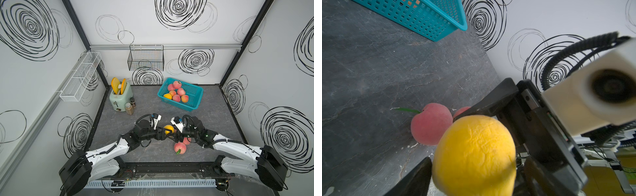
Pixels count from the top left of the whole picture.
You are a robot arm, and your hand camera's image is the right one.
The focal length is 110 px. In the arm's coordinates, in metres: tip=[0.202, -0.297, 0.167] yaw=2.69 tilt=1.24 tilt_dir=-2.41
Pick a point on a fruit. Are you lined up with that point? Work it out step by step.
Fruit: at (475, 156)
Spot straight below the gripper: (407, 169)
Gap right in the image: about -0.020 m, after correcting for the viewing angle (in raw pixels, the point is right of the landing spot)
Gap up in the image: about 0.000 m
Image right, in the arm's axes = (cos(yaw), sin(yaw)) = (cos(2.69), sin(2.69)) = (-0.900, 0.436)
Image up, in the arm's axes = (-sin(yaw), cos(yaw)) = (-0.436, -0.900)
Move = gap right * image right + gap up * image up = -0.020 * (-0.900, 0.436) + 0.000 * (-0.436, -0.900) = (0.018, -0.009) m
Target = tip + move = (0.202, -0.297) + (0.018, -0.009) = (0.220, -0.306) m
Length of the move = sqrt(0.018^2 + (-0.009)^2) = 0.02012 m
Lined up (within 0.02 m)? 0.02012 >= 0.02, so no
